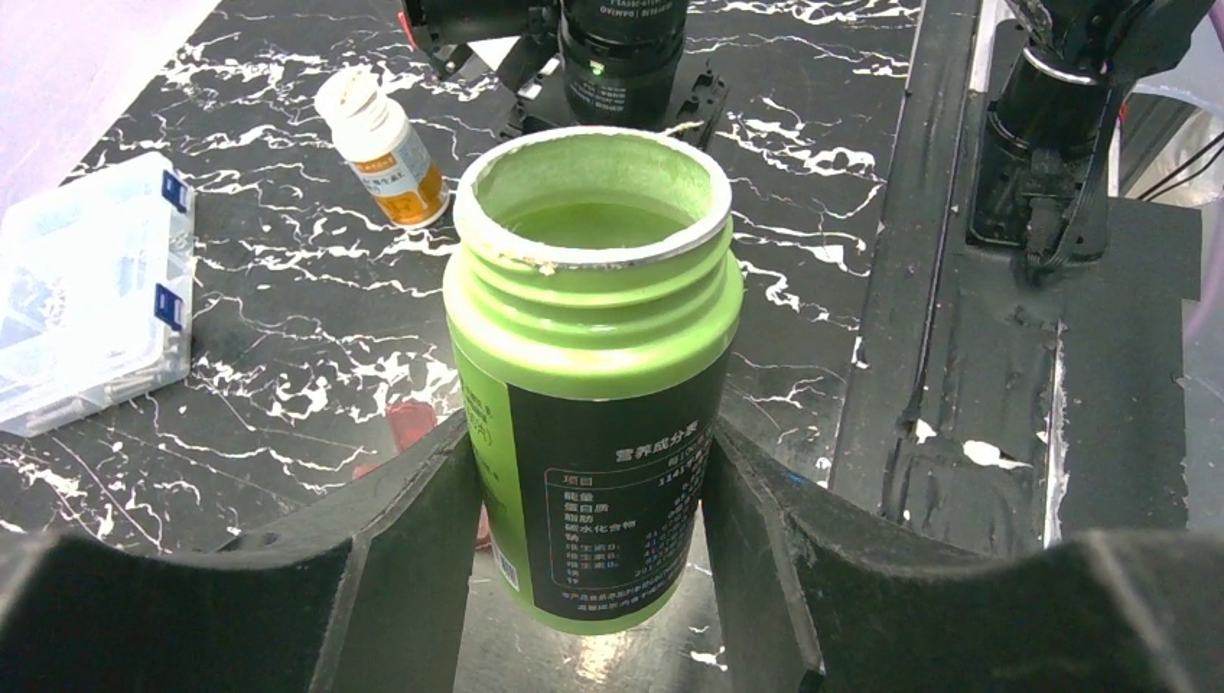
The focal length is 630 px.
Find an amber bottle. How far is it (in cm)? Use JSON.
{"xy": [378, 145], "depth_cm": 39.3}
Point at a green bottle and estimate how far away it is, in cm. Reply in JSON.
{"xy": [599, 419], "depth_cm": 9.2}
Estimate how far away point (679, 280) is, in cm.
8.3
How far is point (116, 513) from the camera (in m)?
0.395
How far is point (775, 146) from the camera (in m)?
0.435
